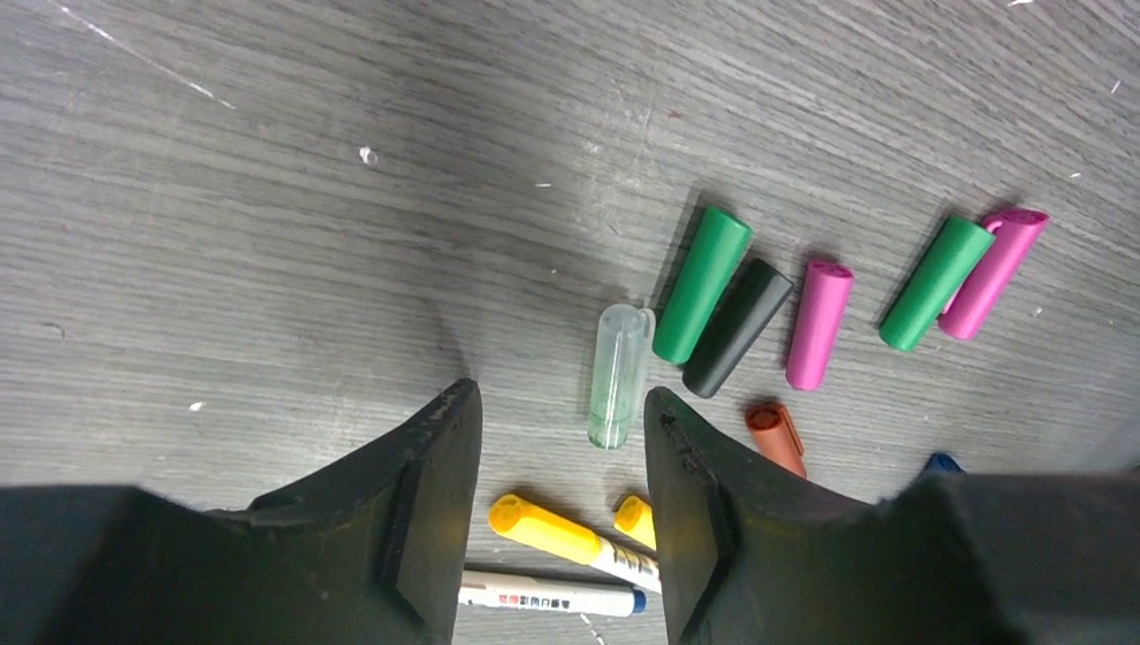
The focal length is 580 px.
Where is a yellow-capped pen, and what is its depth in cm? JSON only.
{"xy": [524, 523], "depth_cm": 17.3}
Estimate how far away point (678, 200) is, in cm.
13.7
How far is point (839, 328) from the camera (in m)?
0.178
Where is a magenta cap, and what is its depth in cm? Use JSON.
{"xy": [1015, 225], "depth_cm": 16.0}
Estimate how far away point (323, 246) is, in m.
0.120
